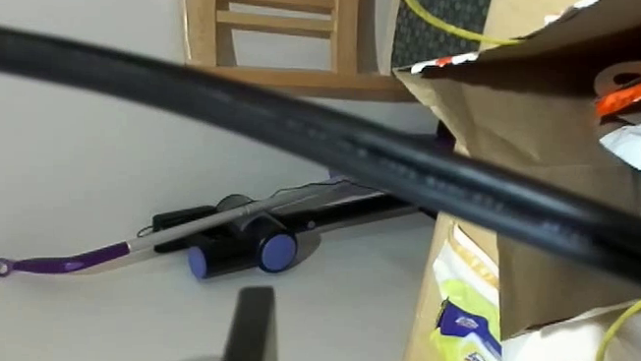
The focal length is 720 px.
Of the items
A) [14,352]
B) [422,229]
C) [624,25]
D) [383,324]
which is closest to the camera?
[624,25]

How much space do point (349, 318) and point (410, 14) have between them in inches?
23.85

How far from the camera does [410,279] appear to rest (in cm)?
159.4

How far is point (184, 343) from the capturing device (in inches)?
48.73

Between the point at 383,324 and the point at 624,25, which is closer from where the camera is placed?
the point at 624,25

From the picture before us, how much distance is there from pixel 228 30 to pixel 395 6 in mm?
342

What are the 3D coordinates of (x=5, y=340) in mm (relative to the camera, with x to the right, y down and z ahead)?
(-517, 265, 1181)

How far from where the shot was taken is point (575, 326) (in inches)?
19.99

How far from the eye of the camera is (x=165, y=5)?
137.5 cm

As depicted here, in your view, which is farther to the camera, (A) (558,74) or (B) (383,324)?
(B) (383,324)

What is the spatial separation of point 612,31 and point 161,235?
1126mm

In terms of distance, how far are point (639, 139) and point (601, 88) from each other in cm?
5.0

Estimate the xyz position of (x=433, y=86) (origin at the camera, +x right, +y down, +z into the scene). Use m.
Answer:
(0.072, -0.059, 0.463)

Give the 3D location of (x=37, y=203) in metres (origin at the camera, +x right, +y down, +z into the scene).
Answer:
(-0.530, 0.045, 1.371)

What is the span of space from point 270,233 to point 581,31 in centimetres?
107.7

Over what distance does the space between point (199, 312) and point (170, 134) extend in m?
0.368

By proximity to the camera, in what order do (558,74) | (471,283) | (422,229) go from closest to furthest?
(558,74) → (471,283) → (422,229)

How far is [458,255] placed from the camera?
946 millimetres

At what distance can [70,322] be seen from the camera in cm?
124.9

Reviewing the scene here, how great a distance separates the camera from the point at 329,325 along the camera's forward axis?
4.471ft

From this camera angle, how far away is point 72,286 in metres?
1.350

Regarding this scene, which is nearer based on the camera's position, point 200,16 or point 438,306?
point 438,306

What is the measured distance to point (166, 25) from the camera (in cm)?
138.6
